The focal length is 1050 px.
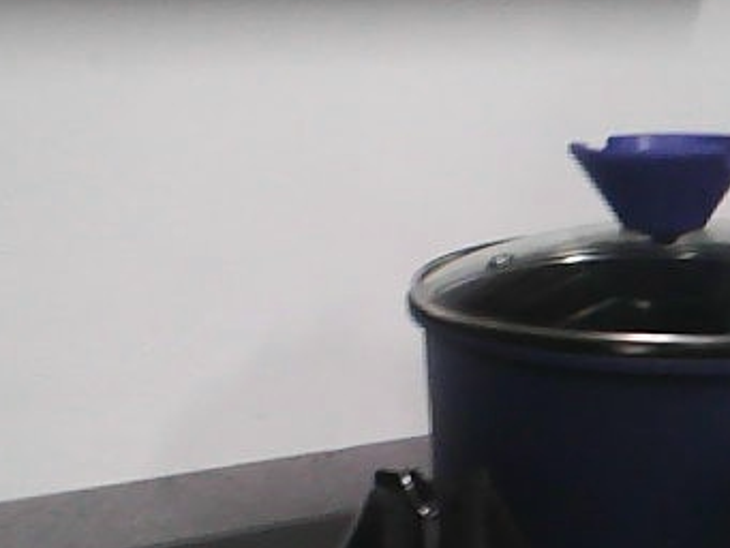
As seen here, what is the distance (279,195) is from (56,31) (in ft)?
0.45

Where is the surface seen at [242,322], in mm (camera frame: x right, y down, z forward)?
(-67, 26, 583)

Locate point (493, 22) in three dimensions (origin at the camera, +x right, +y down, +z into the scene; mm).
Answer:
(73, -142, 592)

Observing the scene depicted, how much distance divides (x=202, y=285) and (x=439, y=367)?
27.0cm

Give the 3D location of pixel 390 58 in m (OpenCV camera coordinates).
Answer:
(0.014, -0.118, 0.579)

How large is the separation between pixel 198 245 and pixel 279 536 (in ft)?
0.53

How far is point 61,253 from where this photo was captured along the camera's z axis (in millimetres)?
549

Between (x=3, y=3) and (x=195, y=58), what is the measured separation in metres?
0.09

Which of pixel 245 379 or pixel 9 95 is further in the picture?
pixel 245 379

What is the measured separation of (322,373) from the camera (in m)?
0.60

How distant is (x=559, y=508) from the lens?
0.971ft

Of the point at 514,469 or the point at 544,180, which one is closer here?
the point at 514,469

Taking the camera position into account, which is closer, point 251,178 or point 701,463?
point 701,463

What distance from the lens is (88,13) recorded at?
532mm

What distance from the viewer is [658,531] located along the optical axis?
0.28 m

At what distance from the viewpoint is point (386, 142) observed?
23.09 inches

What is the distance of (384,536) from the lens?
3.90 inches

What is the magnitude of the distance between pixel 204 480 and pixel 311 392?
7.5 cm

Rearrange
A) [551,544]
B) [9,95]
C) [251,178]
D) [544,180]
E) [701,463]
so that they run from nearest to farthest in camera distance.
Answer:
[701,463] < [551,544] < [9,95] < [251,178] < [544,180]

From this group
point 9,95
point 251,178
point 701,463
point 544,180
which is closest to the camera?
point 701,463

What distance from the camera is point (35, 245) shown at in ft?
1.79

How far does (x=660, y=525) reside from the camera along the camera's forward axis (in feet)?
0.92

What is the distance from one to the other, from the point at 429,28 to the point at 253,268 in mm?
164
